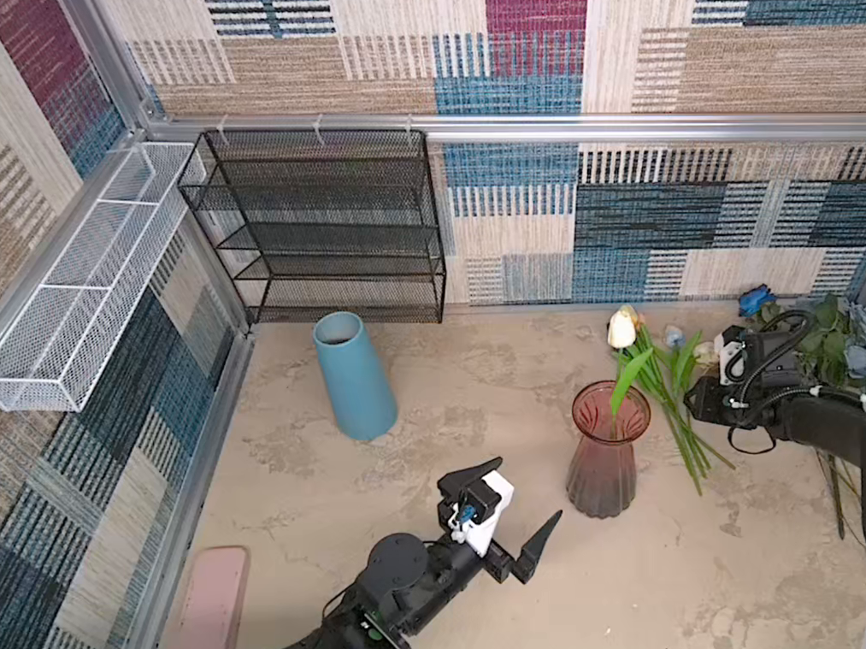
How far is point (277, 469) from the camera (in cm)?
101.5
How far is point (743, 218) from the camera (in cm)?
115.4
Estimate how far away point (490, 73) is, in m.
0.930
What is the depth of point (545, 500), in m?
1.001
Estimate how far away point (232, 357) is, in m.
1.225
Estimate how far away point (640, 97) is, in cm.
96.6
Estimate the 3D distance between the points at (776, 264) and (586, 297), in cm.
36.5
